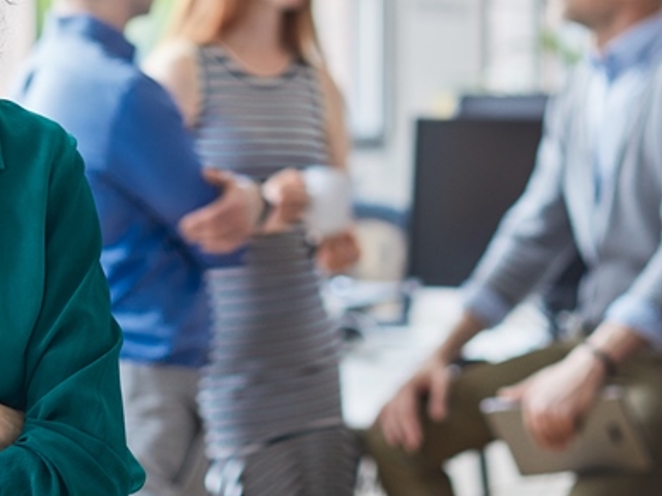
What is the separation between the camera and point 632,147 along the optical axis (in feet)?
11.2

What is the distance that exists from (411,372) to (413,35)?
5813 millimetres

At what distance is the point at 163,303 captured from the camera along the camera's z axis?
9.47 feet

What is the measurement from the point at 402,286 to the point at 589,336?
1530 millimetres

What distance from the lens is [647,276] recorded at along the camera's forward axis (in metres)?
3.30

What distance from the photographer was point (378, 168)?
29.9 feet

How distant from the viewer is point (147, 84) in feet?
9.23

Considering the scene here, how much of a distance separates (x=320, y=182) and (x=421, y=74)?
6.48 metres

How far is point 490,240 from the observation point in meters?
4.46

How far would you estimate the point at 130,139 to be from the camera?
2776mm

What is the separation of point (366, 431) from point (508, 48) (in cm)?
715

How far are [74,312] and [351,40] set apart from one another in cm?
763

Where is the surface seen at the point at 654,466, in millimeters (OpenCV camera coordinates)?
(599, 403, 3363)

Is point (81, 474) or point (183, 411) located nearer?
point (81, 474)

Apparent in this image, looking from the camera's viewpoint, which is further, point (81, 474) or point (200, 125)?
point (200, 125)

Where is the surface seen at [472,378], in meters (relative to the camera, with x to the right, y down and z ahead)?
(0.28, 0.26, 3.60)

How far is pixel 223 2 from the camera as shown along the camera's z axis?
3159mm

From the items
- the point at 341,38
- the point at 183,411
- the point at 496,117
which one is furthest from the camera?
the point at 341,38

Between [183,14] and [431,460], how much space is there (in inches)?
41.4

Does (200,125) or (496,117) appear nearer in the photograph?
(200,125)

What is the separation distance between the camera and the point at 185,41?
316 centimetres

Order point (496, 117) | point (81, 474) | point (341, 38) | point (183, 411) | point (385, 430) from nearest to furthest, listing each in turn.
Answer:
1. point (81, 474)
2. point (183, 411)
3. point (385, 430)
4. point (496, 117)
5. point (341, 38)

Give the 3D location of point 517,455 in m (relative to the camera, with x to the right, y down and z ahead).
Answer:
(0.35, 0.39, 3.38)
